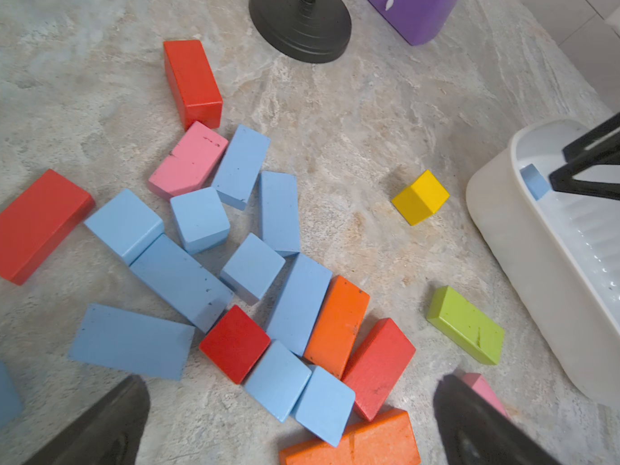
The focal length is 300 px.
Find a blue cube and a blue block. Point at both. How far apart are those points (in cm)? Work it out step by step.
Blue cube: pixel (252, 267), depth: about 18.4 cm
Blue block: pixel (123, 340), depth: about 16.3 cm
Gap in the image plane: about 7.5 cm
Depth gap = 18.4 - 16.3 = 2.1 cm
Total distance = sqrt(gap in the image plane^2 + depth gap^2) = sqrt(7.5^2 + 2.1^2) = 7.8 cm
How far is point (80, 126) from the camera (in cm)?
21.1
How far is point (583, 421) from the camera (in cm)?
25.3
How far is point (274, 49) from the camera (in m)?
0.295
